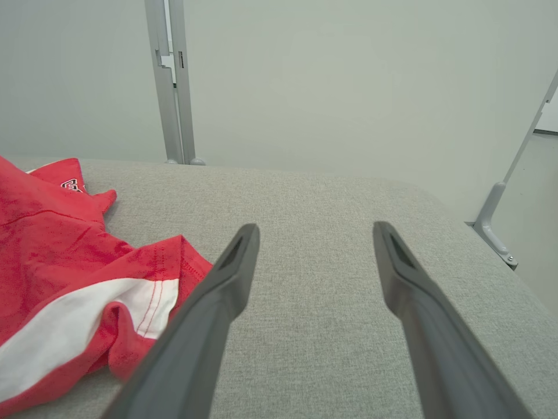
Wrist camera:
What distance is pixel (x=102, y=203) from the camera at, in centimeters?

31.4

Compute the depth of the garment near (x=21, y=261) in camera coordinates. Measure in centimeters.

22.4

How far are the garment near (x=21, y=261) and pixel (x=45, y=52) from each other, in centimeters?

66.8

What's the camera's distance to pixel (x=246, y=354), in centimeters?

21.0

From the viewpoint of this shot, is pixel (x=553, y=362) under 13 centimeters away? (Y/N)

N.

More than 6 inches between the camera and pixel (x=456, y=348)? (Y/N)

N.

